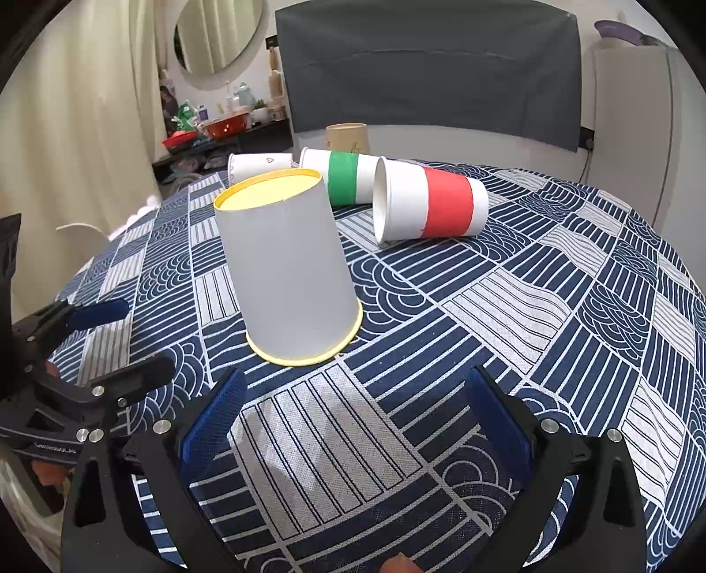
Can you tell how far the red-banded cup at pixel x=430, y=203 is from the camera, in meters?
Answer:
Roughly 0.188 m from the viewpoint.
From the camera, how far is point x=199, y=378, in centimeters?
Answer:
Roughly 14.2 cm from the viewpoint.
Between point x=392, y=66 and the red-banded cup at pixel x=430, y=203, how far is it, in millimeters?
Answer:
They're about 886 mm apart.
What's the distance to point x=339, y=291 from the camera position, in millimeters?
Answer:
139 mm from the camera.
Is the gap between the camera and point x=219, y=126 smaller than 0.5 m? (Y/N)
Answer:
N.
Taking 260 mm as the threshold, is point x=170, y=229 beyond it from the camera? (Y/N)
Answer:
Y.
